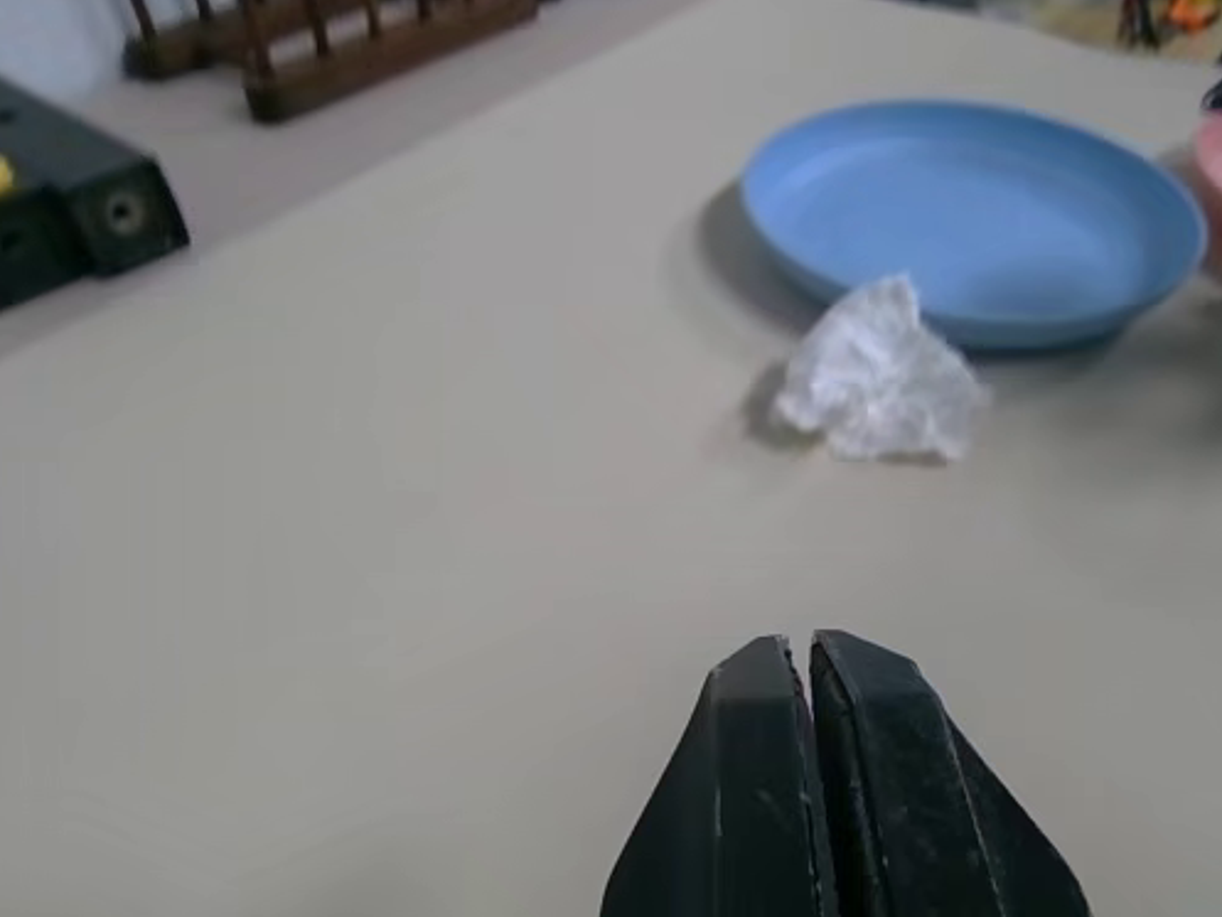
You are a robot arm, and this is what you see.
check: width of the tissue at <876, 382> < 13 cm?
Yes.
